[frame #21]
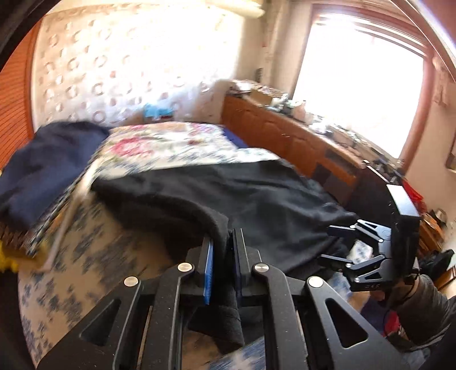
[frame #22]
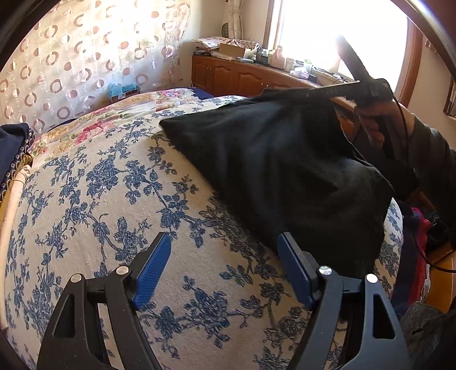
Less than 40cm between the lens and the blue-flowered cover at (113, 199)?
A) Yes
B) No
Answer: A
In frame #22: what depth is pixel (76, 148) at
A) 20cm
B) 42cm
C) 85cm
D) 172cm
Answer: A
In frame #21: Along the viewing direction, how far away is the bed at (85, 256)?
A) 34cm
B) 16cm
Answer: B
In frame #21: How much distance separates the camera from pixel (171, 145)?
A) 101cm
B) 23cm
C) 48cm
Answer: A
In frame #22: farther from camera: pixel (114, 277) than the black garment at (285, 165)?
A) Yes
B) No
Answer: B
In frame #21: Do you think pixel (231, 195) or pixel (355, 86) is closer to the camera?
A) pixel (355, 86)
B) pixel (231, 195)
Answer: B
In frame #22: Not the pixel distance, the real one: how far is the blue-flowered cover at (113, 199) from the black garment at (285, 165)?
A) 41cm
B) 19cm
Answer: B
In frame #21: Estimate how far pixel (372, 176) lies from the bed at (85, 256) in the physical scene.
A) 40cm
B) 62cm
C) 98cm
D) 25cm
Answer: C
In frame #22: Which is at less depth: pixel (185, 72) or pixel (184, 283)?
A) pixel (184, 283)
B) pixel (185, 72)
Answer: A
